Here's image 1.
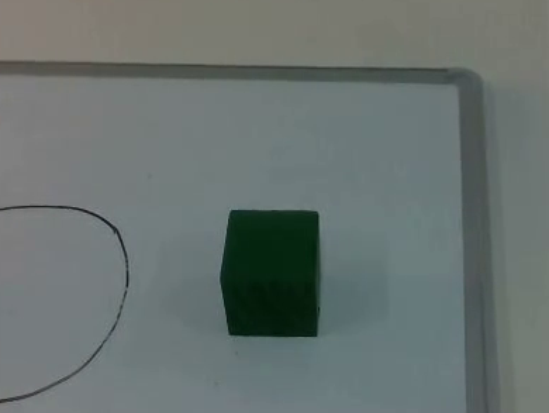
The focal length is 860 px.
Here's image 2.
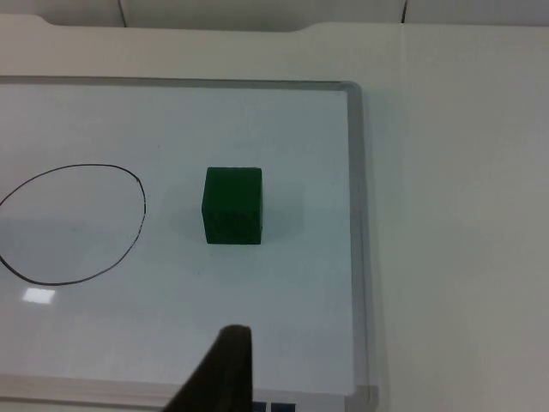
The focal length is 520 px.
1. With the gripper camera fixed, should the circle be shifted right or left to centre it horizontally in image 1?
Right
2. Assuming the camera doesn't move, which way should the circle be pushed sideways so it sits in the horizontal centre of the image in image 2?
Right
